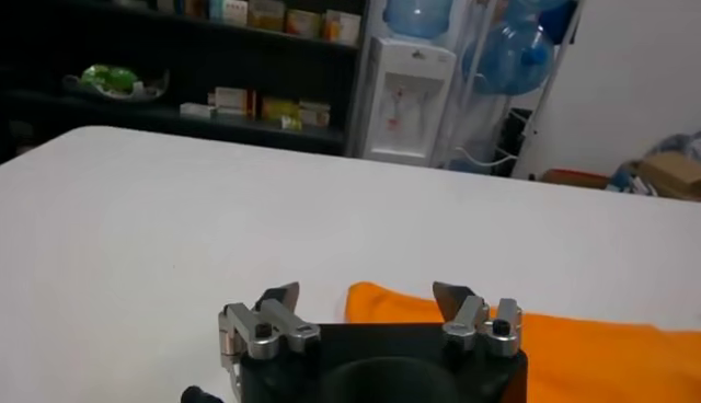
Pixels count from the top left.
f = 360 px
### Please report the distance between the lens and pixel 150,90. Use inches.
Depth: 61.7 inches.

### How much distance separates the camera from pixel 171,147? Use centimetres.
The camera is 43.6 centimetres from pixel 171,147.

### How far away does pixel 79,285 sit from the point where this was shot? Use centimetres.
Looks like 23.2 centimetres.

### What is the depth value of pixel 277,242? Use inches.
The camera is 12.0 inches from pixel 277,242.

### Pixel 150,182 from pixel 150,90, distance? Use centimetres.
About 147.5 centimetres.

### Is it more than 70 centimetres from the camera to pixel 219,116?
Yep

